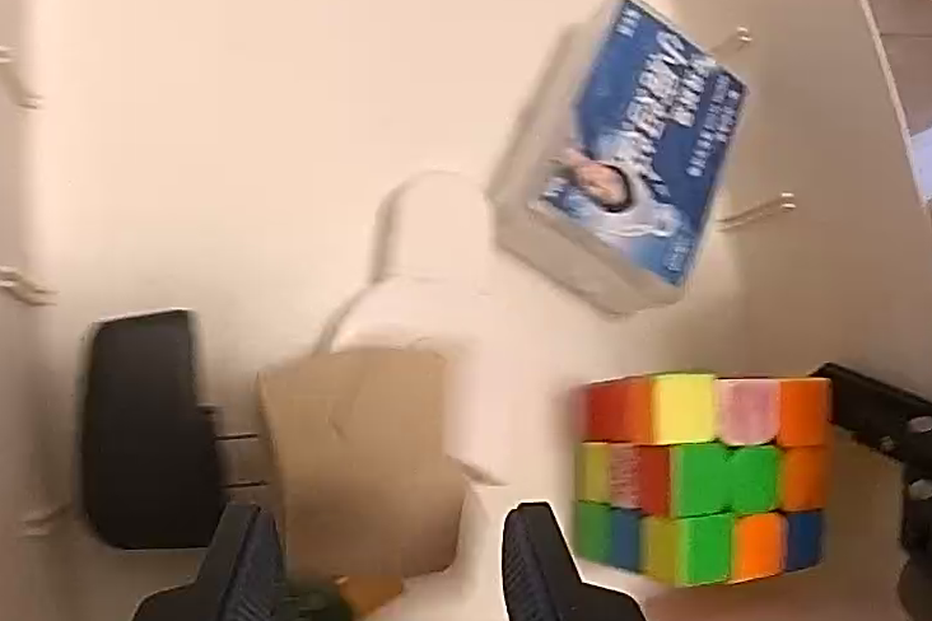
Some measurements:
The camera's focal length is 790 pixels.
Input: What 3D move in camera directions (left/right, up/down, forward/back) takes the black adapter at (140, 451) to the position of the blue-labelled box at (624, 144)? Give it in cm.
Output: right 12.9 centimeters, up 8.3 centimeters, forward 3.1 centimeters
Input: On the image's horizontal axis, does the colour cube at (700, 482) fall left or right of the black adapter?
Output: right
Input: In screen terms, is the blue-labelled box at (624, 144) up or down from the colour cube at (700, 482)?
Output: up
